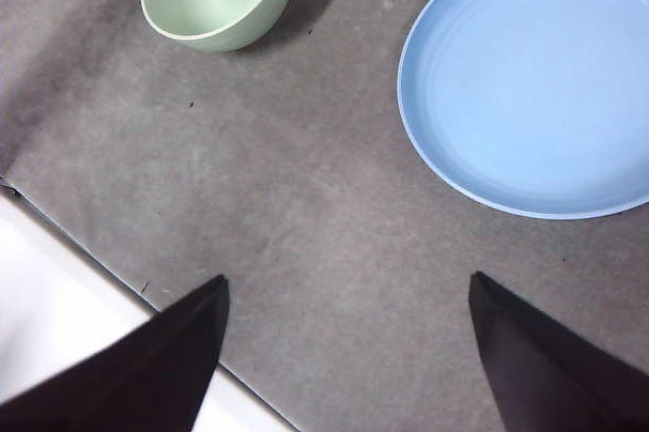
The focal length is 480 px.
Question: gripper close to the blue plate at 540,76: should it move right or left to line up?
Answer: right

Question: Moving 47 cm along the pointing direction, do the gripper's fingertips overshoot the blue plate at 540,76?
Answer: yes

